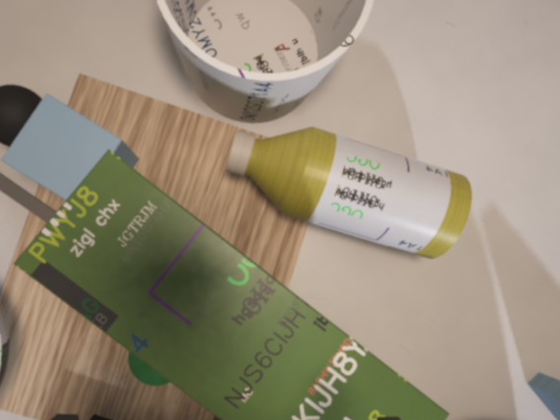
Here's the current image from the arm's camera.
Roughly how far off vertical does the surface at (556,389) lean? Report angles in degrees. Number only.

0

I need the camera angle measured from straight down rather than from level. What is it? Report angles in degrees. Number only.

10

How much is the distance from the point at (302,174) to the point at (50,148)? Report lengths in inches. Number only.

6.2

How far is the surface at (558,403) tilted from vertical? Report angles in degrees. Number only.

0

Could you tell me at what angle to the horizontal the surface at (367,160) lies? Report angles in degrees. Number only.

24

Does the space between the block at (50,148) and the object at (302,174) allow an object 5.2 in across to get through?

No

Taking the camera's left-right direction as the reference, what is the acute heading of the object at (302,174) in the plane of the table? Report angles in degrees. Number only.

16

